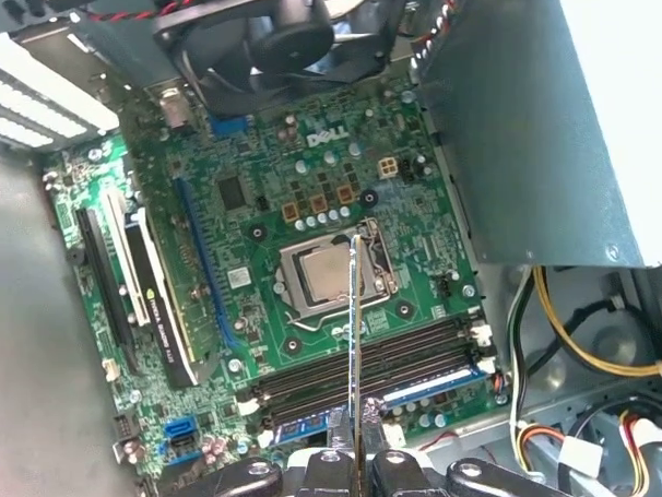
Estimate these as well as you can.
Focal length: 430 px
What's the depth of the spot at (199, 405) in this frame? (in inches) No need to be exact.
11 inches
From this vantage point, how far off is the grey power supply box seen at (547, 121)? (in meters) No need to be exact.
0.17 meters
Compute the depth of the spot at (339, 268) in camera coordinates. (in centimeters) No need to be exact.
27 centimeters
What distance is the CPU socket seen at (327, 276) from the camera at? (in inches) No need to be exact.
11 inches
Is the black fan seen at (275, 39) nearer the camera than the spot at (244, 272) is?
yes
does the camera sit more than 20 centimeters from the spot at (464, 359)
yes
